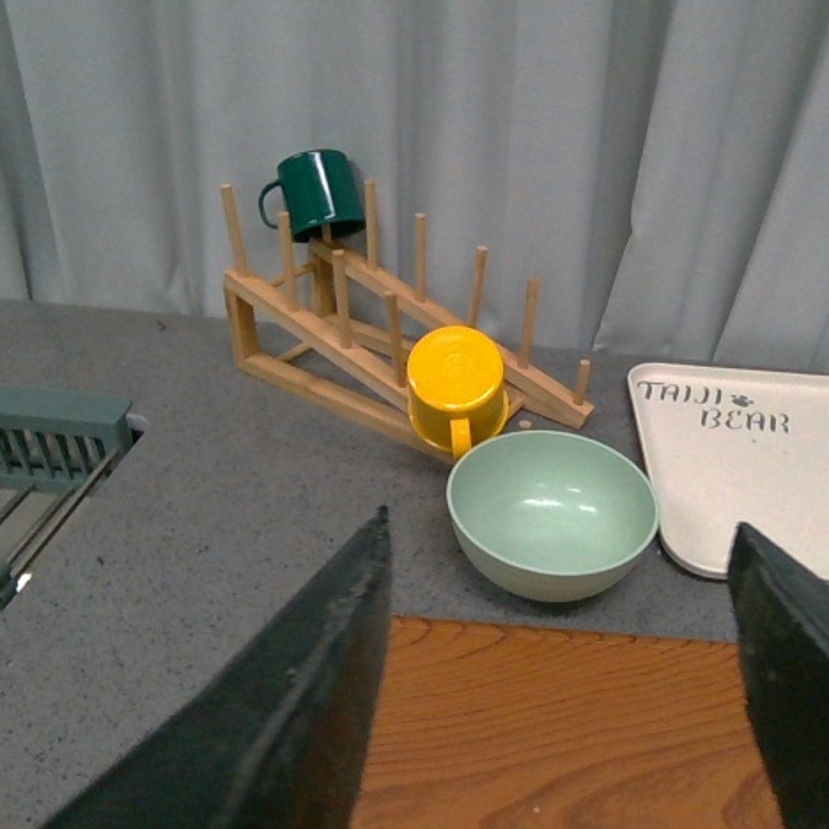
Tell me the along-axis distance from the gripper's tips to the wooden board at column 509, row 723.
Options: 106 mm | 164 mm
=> 164 mm
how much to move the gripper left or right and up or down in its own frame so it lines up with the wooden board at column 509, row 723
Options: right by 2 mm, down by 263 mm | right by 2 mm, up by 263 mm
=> right by 2 mm, down by 263 mm
